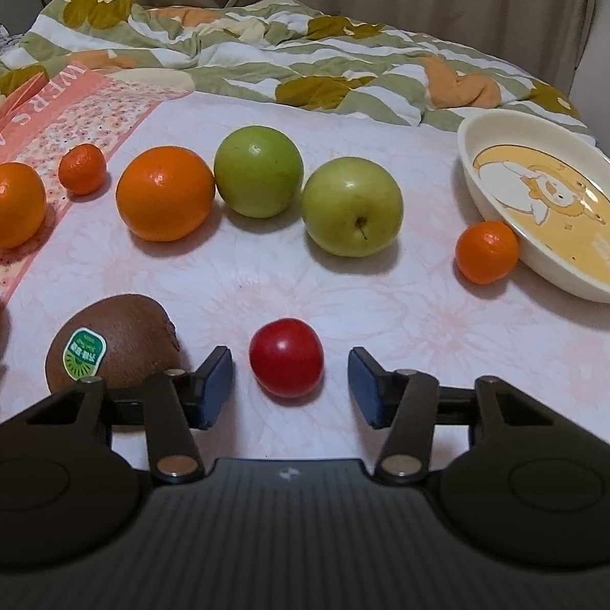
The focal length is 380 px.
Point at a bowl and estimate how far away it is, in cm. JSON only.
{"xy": [588, 230], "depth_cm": 22.9}
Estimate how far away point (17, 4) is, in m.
0.958
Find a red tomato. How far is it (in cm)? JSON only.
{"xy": [286, 357], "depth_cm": 14.8}
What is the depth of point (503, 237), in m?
0.182
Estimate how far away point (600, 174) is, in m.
0.256
